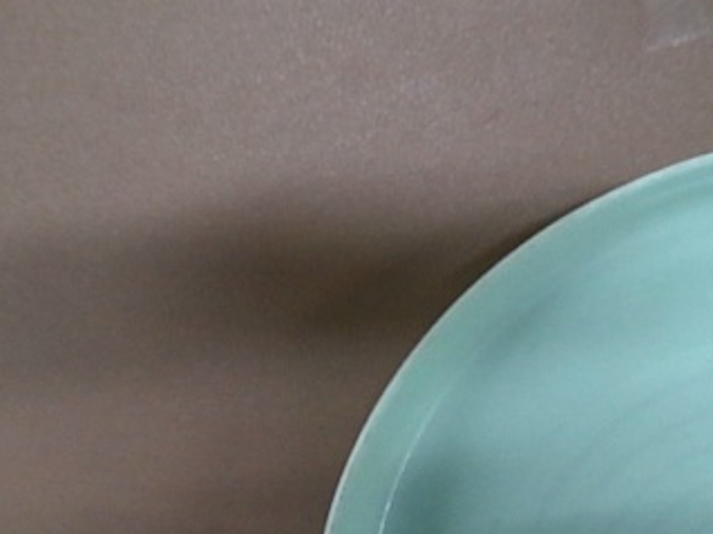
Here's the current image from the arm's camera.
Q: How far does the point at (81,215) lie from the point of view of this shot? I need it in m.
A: Looks like 0.166 meters.
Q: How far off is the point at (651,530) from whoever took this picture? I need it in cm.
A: That's 16.9 centimeters.
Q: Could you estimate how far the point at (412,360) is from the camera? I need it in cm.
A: I'd say 15.2 centimeters.
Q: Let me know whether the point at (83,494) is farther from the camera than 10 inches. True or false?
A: False.
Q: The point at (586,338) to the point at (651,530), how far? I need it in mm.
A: Just about 43 millimeters.
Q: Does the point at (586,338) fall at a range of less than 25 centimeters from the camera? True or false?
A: True.
